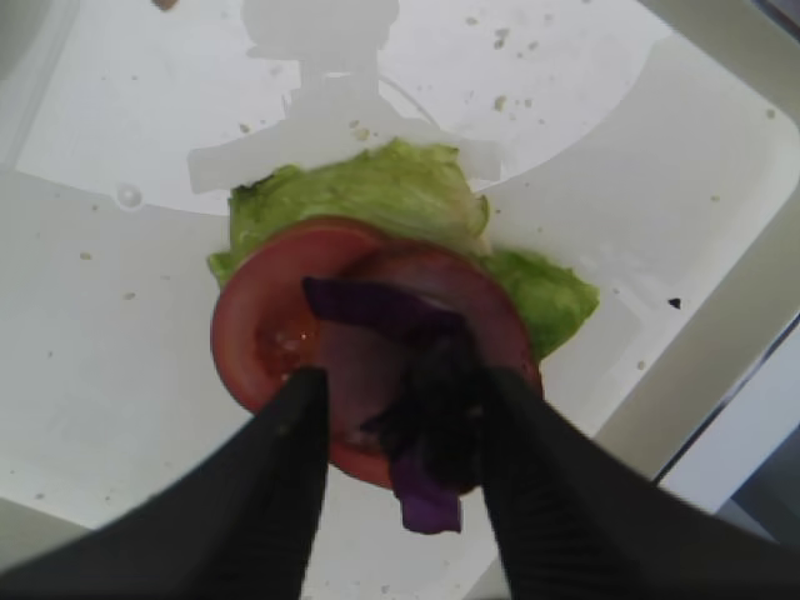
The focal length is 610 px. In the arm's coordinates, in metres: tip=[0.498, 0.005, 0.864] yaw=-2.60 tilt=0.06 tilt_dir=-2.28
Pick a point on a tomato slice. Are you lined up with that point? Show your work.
Tomato slice: at (270, 331)
Going straight down, the gripper lands at: (404, 395)
Gap right in the picture ~ -0.032 m
Gap up in the picture ~ -0.002 m
Picture right, in the arm's axes = (cos(yaw), sin(yaw)) = (cos(-2.60), sin(-2.60)) = (-0.857, -0.516)
Picture up, in the arm's axes = (-sin(yaw), cos(yaw)) = (0.516, -0.857)
Move = gap right * picture right + gap up * picture up = -0.032 * (-0.857, -0.516) + (-0.002) * (0.516, -0.857) = (0.026, 0.018) m
New position = tip + move = (0.498, 0.005) + (0.026, 0.018) = (0.524, 0.023) m
Distance to move = sqrt(0.026**2 + 0.018**2) = 0.032 m
Lined up (within 0.02 m)? 0.032 >= 0.02, so no
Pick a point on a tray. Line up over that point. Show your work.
Tray: at (113, 413)
Going straight down, the gripper lands at: (404, 395)
Gap right in the picture ~ -0.088 m
Gap up in the picture ~ -0.042 m
Picture right, in the arm's axes = (cos(yaw), sin(yaw)) = (cos(-2.60), sin(-2.60)) = (-0.857, -0.516)
Picture up, in the arm's axes = (-sin(yaw), cos(yaw)) = (0.516, -0.857)
Move = gap right * picture right + gap up * picture up = -0.088 * (-0.857, -0.516) + (-0.042) * (0.516, -0.857) = (0.054, 0.081) m
New position = tip + move = (0.498, 0.005) + (0.054, 0.081) = (0.552, 0.086) m
Distance to move = sqrt(0.054**2 + 0.081**2) = 0.097 m
Lined up already (within 0.02 m)? 0.097 >= 0.02, so no
